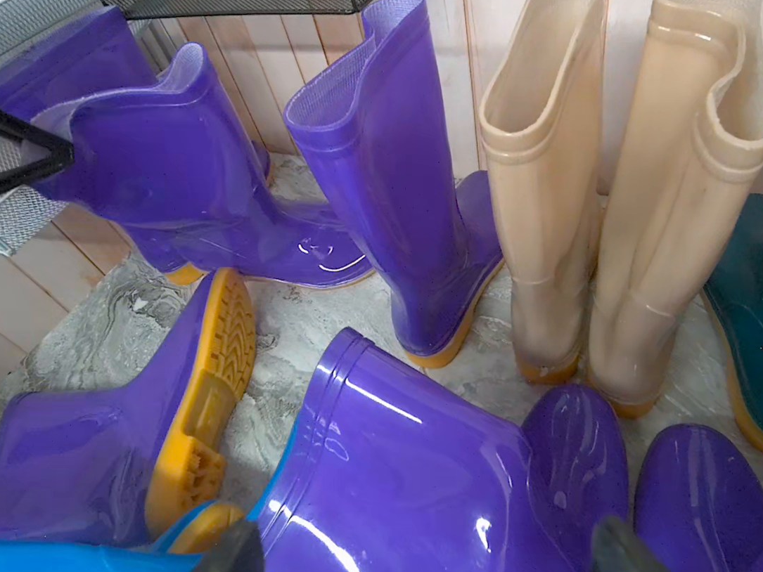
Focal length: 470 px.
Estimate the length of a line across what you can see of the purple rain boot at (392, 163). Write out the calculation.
True size ≈ 26.4 cm
Opposite edges: (351, 50), (459, 348)
Size in the image = sqrt((459 - 351)^2 + (348 - 50)^2) = 317 px
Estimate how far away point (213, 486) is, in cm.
43.0
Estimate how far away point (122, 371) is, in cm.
56.2
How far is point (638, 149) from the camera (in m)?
0.308
